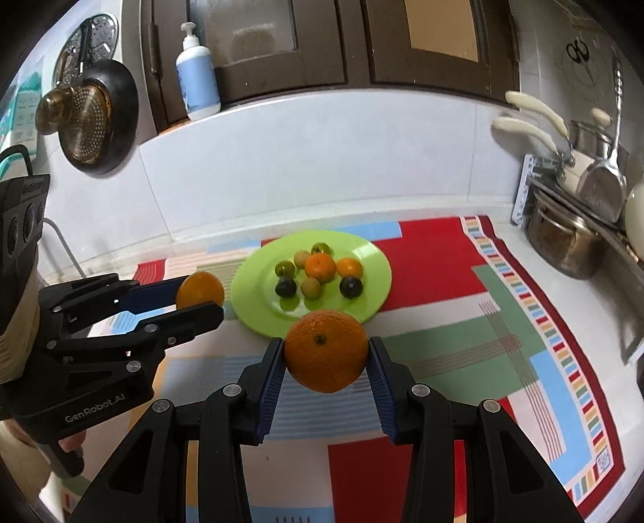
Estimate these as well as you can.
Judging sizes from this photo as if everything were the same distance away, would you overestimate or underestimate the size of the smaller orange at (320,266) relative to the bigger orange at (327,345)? underestimate
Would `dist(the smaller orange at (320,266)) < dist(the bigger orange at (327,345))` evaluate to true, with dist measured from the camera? no
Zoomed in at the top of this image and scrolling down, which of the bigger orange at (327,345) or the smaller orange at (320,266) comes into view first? the smaller orange
